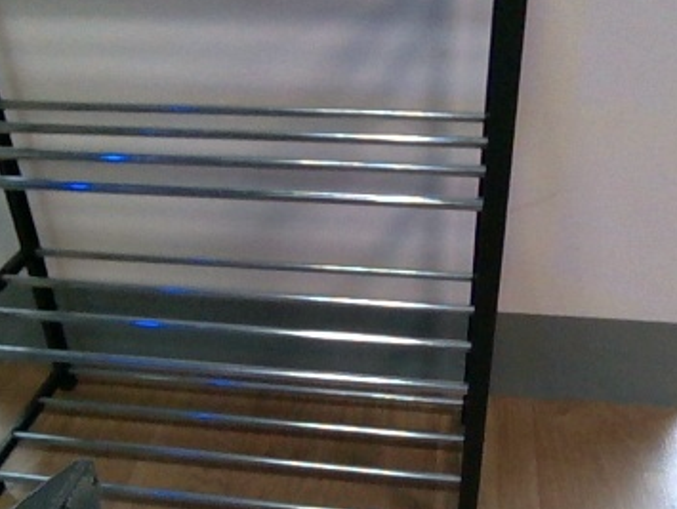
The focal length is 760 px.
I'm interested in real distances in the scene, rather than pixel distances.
So how far is the spot at pixel (483, 389) from the spot at pixel (571, 319)? Answer: I get 23.5cm.
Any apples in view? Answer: no
Locate the white wall and estimate the distance from the camera (centimetres). Answer: (641, 101), 66.4cm
